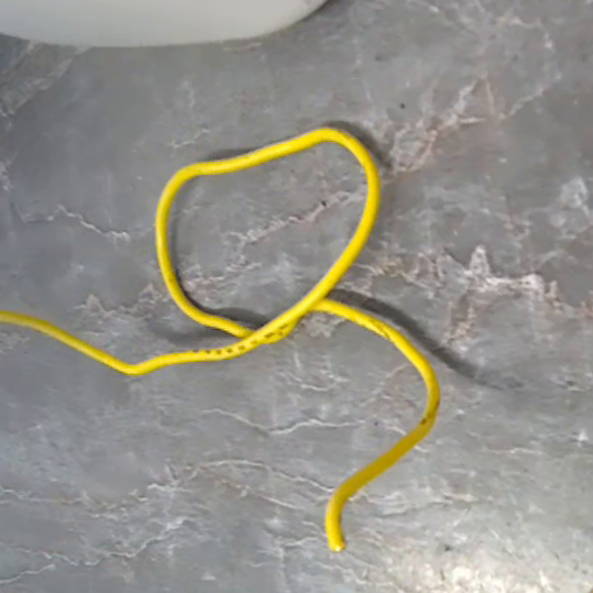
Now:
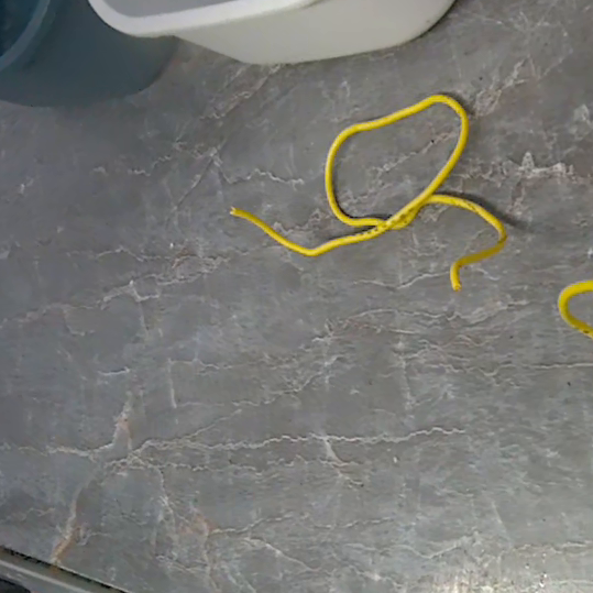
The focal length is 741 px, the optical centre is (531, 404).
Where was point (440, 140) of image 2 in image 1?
[336, 203]
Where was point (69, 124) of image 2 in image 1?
out of view
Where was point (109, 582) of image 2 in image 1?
out of view
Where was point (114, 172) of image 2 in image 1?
out of view
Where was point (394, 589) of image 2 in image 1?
out of view
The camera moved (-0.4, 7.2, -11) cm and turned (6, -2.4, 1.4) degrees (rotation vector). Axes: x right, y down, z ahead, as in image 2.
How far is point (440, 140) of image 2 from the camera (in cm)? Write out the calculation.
Same point in image 1: (336, 203)
Lens distortion: small, but non-square pixels can throw off triangulation
Depth by eye ≈ 28.9 cm
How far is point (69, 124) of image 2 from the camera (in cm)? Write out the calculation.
Same point in image 1: out of view, so can't triangulate
Depth by eye ≈ 39.9 cm
